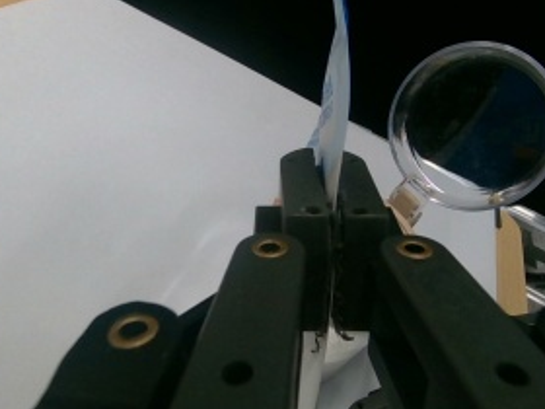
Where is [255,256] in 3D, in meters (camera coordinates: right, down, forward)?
(-0.003, 0.009, 0.076)

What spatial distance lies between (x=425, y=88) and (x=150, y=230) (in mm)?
187

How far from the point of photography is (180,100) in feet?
1.238

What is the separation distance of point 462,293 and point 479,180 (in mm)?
163

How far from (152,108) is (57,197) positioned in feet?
0.399

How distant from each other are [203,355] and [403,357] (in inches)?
1.43

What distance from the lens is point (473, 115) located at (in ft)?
0.686

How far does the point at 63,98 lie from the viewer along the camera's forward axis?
1.091 feet

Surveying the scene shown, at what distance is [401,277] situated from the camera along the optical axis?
0.070 m

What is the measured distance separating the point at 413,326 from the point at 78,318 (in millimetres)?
209

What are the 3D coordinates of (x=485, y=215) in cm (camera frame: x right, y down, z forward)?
(21.5, 1.1, 41.6)

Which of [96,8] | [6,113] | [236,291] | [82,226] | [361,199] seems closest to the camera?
[236,291]

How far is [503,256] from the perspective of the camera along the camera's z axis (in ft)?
1.291

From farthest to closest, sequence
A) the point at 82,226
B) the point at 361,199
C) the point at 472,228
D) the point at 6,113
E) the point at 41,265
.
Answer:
the point at 472,228 → the point at 6,113 → the point at 82,226 → the point at 41,265 → the point at 361,199

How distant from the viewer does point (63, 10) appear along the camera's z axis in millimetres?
413

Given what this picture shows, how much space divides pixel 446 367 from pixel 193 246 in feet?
0.783

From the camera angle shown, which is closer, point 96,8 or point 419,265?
point 419,265

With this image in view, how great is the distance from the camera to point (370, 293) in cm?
8.7

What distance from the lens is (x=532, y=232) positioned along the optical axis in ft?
5.459

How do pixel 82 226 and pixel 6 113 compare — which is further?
pixel 6 113

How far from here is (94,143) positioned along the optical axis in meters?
0.312

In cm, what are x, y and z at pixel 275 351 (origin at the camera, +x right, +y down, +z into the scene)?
(0.0, 1.9, 5.5)

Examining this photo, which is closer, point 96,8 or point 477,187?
point 477,187
